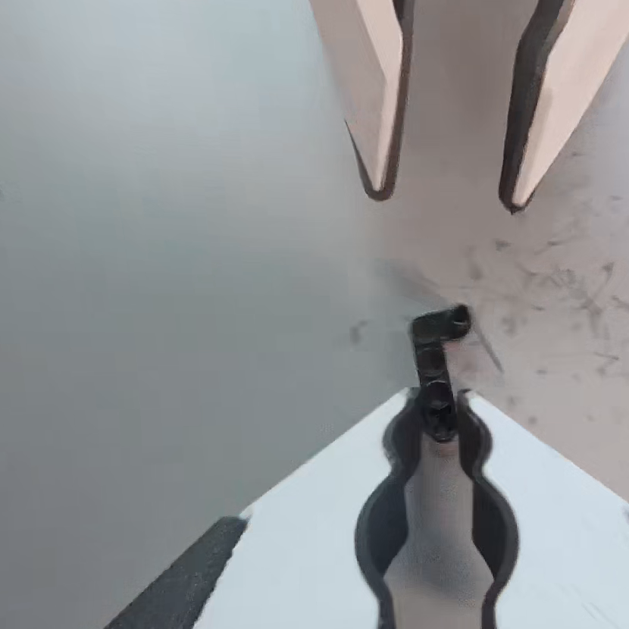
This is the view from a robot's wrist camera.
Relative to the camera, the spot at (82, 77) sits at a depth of 18.1cm.
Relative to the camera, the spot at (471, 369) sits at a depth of 15.1cm.
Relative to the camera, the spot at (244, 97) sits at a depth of 17.3cm.
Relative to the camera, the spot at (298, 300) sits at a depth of 16.2cm.
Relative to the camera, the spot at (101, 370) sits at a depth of 16.8cm.
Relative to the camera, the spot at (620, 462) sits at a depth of 13.9cm.
